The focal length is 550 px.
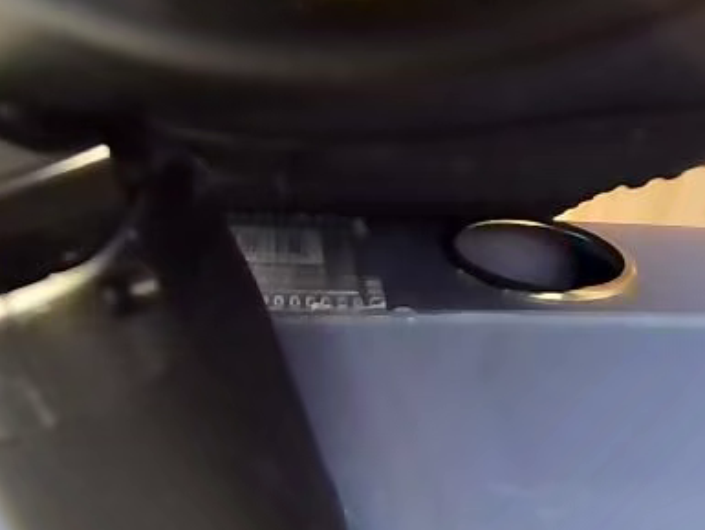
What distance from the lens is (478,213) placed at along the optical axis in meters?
0.09

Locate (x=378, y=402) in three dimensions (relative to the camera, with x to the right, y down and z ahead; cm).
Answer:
(0.4, 1.8, 7.3)

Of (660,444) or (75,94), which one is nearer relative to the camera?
(75,94)

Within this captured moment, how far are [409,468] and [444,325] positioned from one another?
0.073ft

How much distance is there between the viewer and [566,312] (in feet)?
0.24

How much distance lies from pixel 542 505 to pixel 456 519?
0.01 metres

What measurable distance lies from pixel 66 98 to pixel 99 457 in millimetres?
34

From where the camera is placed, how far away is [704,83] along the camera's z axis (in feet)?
0.20

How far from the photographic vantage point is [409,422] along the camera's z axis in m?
0.07

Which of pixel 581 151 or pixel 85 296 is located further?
pixel 581 151

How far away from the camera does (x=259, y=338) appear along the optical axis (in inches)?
2.34

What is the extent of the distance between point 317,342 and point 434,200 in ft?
0.09

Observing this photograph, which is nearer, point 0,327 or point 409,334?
point 0,327

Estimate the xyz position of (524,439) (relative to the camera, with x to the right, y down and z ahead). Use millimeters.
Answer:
(24, 24, 77)

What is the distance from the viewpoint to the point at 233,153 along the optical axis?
0.06 m

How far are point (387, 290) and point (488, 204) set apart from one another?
21mm

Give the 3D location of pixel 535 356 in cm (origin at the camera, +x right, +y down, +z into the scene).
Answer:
(2.4, 1.2, 7.3)

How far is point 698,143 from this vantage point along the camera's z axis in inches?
2.78

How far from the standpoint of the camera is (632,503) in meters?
0.08

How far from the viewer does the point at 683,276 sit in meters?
0.08
